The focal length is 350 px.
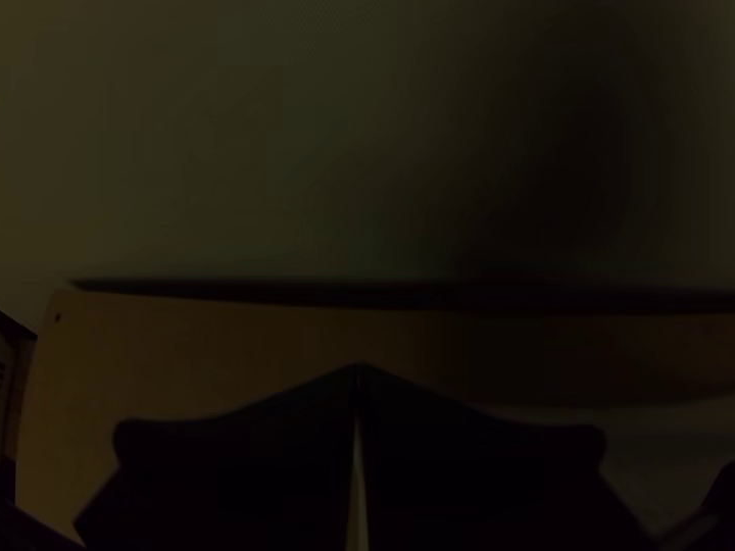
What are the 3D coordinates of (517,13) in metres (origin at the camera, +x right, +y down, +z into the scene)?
(0.053, -0.091, 0.089)

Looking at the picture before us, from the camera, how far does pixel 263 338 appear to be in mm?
204

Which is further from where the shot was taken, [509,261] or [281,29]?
[509,261]

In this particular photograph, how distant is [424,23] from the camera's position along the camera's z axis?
97 mm

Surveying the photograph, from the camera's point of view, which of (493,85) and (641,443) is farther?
(641,443)

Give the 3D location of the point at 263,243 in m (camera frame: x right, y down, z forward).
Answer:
(-0.061, -0.019, 0.203)

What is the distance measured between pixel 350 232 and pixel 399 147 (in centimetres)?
6.3

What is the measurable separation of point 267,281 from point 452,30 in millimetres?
192

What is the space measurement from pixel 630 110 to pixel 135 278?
337 millimetres

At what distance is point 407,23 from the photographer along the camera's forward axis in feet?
0.32

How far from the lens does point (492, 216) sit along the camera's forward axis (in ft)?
0.58

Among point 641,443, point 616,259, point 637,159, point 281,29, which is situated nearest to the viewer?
point 281,29

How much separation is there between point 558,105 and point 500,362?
5.64 inches

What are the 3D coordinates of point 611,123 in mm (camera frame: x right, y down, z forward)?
(111, -69, 121)

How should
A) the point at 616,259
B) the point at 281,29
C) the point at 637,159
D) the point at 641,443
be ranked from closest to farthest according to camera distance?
the point at 281,29
the point at 637,159
the point at 641,443
the point at 616,259

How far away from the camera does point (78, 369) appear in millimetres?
189

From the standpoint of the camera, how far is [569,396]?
18.0cm

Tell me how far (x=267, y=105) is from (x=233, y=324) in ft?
0.45

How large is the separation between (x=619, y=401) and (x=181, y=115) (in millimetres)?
289

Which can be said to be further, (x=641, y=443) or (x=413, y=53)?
(x=641, y=443)

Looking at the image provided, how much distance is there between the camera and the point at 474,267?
0.22 meters

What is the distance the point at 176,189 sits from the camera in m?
0.16

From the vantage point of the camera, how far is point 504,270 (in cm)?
22.1
